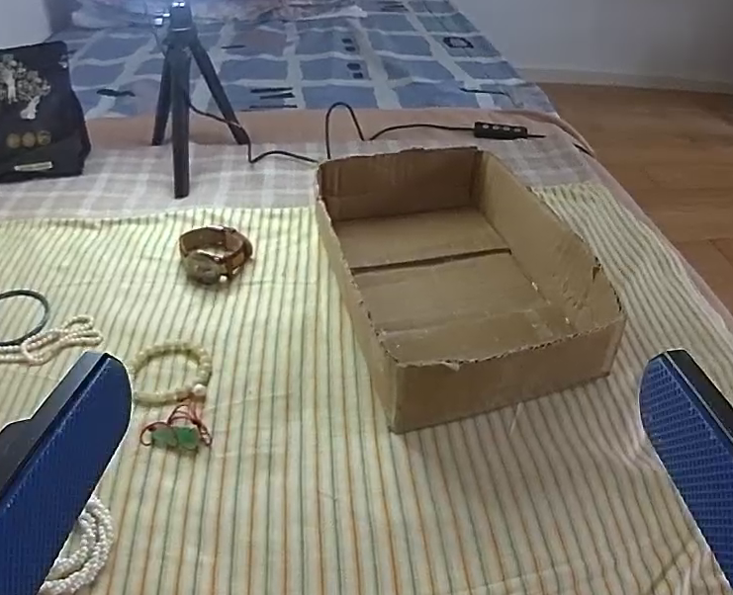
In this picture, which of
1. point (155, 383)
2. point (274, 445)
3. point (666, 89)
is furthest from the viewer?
point (666, 89)

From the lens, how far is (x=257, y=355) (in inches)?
16.75

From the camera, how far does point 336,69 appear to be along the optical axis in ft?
3.237

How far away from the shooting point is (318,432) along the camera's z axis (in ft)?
1.244

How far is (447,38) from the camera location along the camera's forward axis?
1.202 metres

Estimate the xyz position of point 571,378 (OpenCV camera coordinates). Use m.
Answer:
(0.136, 0.058, 0.393)

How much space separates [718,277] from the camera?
41.31 inches

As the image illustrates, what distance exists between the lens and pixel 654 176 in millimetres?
1376

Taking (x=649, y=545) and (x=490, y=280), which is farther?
(x=490, y=280)

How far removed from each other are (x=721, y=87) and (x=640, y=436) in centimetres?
213.4

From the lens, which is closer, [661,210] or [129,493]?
[129,493]

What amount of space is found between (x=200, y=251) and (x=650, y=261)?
39.6cm

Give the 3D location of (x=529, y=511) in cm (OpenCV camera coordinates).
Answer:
(9.2, 12.7, 33.1)

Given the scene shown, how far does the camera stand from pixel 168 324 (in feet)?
1.463

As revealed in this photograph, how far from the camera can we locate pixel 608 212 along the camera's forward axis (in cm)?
58.3

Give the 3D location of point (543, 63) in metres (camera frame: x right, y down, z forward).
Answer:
(0.594, -0.764, 1.859)

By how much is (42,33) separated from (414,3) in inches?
37.57

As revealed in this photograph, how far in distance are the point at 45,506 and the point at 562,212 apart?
57.3 centimetres

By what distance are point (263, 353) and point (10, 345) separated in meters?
0.200

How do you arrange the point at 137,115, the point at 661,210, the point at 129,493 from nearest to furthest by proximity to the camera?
1. the point at 129,493
2. the point at 137,115
3. the point at 661,210

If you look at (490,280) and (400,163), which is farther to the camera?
(400,163)

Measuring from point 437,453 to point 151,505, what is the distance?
6.82 inches

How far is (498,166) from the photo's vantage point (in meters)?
0.538
